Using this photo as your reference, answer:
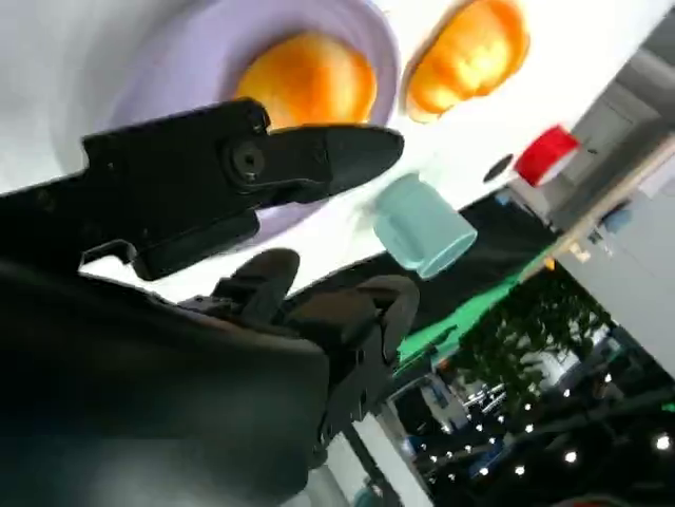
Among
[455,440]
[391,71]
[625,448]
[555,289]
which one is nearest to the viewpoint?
[391,71]

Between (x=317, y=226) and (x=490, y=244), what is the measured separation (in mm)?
657

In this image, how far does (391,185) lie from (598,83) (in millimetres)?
396

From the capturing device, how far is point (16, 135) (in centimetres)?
18.2

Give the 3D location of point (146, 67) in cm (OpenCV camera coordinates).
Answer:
(-8.7, -8.7, 18.7)

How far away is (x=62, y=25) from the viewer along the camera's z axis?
16.0cm

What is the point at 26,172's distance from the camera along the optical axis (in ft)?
0.650

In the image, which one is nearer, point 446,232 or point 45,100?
point 45,100

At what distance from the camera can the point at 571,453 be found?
466.3 centimetres

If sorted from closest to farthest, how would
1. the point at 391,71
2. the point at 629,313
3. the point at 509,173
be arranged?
the point at 391,71 < the point at 509,173 < the point at 629,313

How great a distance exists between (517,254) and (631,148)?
3.762ft

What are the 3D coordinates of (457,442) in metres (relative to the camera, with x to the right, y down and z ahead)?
(1.505, 2.330, 5.179)

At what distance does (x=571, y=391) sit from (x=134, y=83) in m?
5.496

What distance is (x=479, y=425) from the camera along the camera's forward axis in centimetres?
514.1

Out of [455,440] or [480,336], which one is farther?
[455,440]

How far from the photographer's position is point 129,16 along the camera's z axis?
171 millimetres

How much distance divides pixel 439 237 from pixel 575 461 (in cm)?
546.0

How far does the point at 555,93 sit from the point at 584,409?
511.9 centimetres

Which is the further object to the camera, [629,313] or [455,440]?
[455,440]

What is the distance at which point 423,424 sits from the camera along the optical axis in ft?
10.364

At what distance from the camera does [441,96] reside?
311mm

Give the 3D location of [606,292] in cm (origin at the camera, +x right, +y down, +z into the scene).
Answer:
(144.7, 18.7, 220.2)

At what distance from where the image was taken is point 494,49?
28.7cm
